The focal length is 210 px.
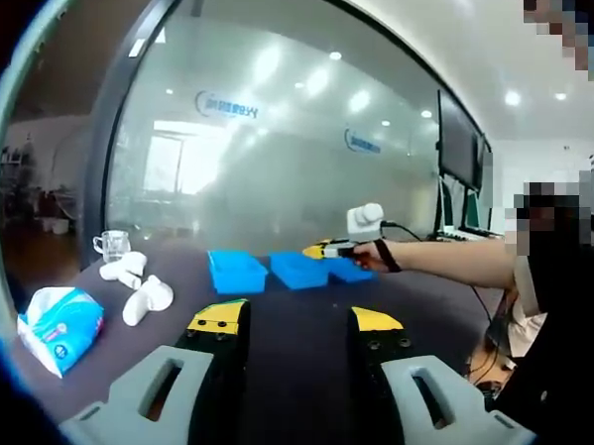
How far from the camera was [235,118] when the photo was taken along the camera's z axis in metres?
0.660

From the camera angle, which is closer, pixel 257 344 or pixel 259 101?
pixel 257 344

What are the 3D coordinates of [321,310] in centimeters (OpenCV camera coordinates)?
(5.0, 18.2, 40.3)

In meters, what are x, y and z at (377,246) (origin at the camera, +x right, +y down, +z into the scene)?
(0.161, 0.048, 0.397)

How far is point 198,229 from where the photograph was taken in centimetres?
66.5

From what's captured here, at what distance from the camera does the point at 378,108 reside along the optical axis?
957 millimetres

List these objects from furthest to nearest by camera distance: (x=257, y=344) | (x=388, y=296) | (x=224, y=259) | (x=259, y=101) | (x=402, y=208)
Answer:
(x=402, y=208) → (x=259, y=101) → (x=224, y=259) → (x=388, y=296) → (x=257, y=344)

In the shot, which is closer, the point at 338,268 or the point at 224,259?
the point at 224,259

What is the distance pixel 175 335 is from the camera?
24.1cm

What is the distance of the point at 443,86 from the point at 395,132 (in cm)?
121.3

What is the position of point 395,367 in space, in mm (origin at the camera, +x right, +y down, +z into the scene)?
(34, 52, 55)

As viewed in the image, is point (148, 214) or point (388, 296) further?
point (148, 214)

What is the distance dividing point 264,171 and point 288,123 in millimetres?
219

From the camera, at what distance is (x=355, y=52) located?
84.1cm

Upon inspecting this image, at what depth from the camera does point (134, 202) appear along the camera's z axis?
0.546 metres

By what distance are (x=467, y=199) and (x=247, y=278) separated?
1.447 meters

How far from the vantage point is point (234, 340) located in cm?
7.3

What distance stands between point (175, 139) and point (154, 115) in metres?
0.130

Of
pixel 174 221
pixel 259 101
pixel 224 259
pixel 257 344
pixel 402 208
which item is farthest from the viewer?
pixel 402 208

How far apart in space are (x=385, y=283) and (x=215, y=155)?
0.693 metres

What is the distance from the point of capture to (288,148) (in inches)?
30.26

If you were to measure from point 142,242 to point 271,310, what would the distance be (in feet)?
1.738

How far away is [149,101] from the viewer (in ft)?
1.652
